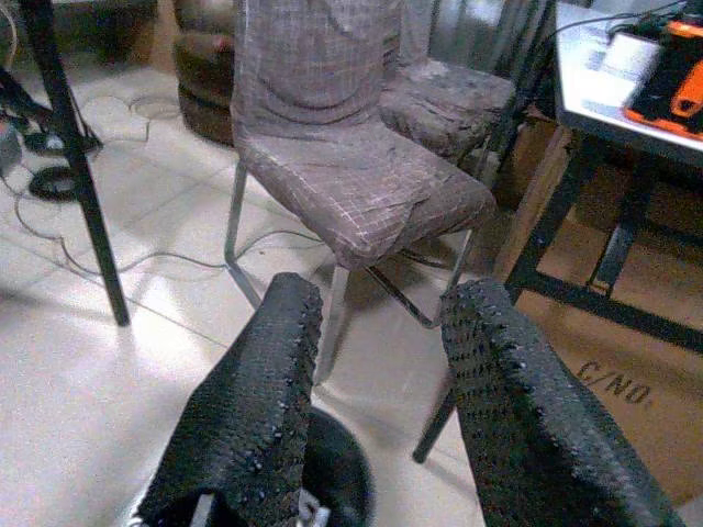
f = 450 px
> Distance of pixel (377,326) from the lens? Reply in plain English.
Pixel (377,326) appears at a camera distance of 42.8 in.
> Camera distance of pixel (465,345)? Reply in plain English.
Seen from the camera, pixel (465,345) lies at a depth of 3.6 in.
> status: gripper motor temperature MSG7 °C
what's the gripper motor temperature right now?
the gripper motor is at MSG7 °C.
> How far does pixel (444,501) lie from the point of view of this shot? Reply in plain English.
Relative to the camera, pixel (444,501) sits at a depth of 31.8 in.
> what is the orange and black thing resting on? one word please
table
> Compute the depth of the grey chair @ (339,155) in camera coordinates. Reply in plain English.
From the look of it, the grey chair @ (339,155) is 34.2 in from the camera.
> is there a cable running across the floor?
yes, there is
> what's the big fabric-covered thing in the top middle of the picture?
a chair
